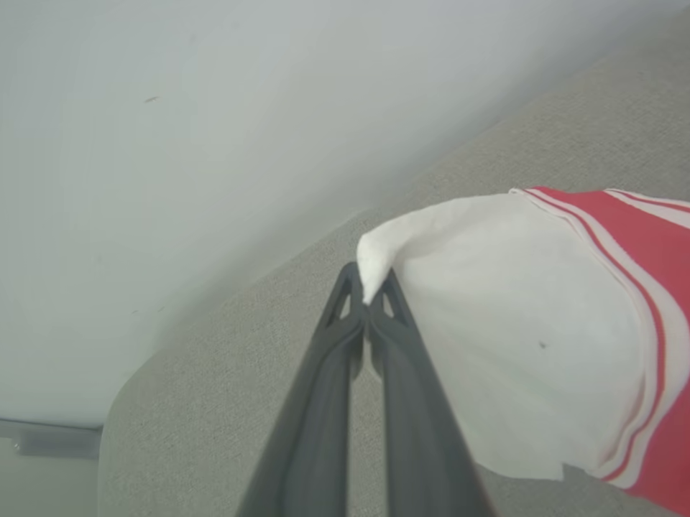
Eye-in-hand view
the grey strip @ (15,431) camera range = 0.670 m
the spot at pixel (0,317) camera distance = 0.514 m
depth of the spot at pixel (83,63) = 0.341 m
estimated depth of the spot at pixel (328,67) = 0.415 m
distance from camera to the spot at pixel (651,138) = 0.281 m
true distance the grey strip @ (15,431) to the spot at pixel (0,317) = 0.308 m
